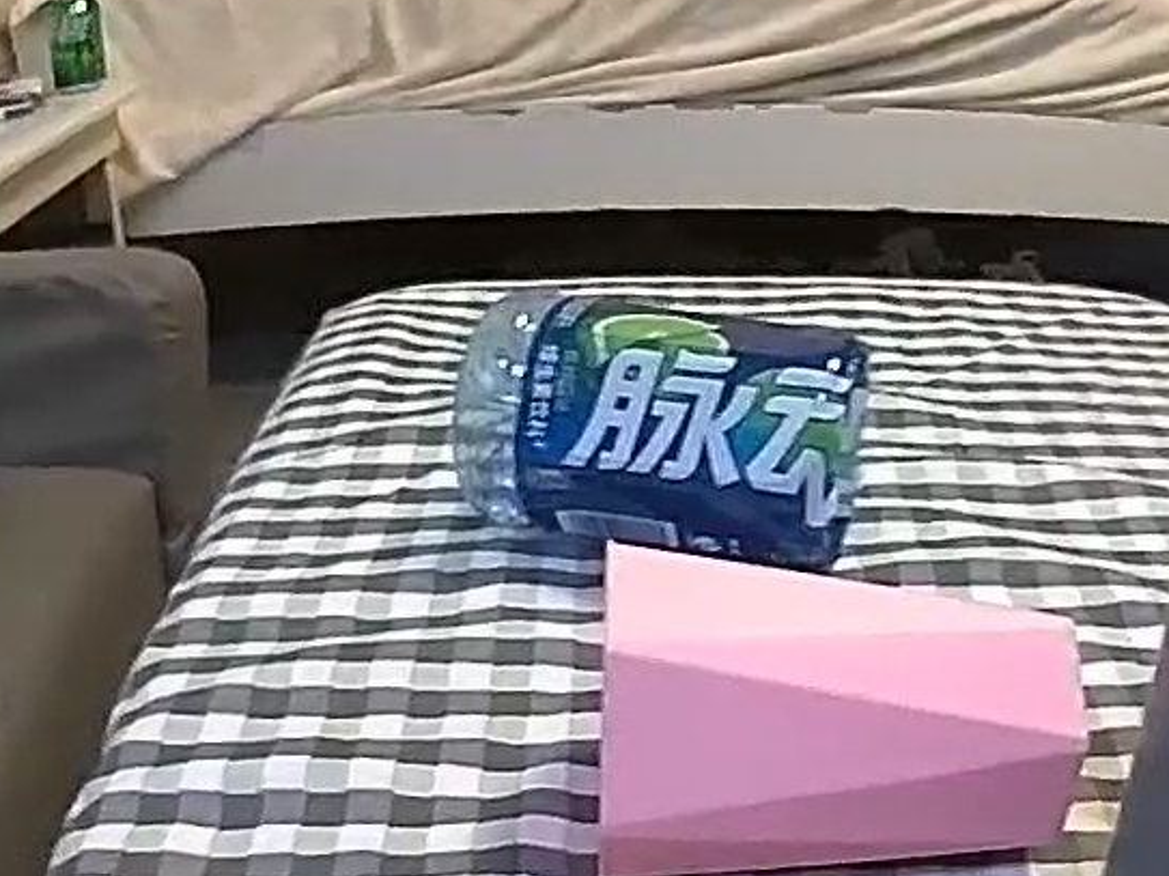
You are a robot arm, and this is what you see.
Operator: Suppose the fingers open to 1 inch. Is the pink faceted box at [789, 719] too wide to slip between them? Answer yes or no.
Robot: Yes
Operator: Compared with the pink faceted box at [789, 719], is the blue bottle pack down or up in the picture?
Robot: Up
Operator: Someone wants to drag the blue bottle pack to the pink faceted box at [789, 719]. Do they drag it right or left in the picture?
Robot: Right
